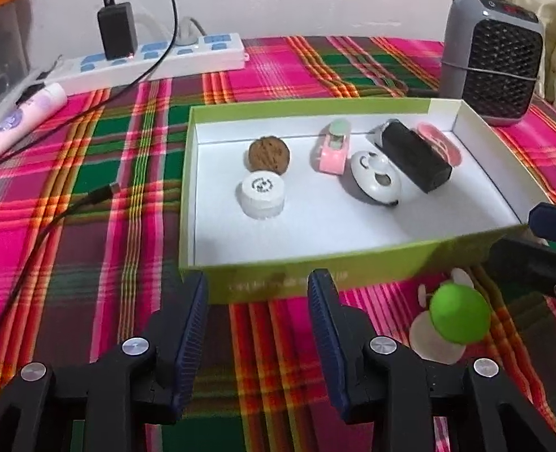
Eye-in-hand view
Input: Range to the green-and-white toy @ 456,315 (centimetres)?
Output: 14.1 cm
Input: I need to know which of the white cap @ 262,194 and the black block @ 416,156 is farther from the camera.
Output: the black block
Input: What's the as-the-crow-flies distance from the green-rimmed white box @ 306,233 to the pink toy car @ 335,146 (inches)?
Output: 2.8 in
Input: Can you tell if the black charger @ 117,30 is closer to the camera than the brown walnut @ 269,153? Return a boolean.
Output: false
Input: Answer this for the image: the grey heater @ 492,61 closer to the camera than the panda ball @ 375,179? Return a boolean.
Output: false
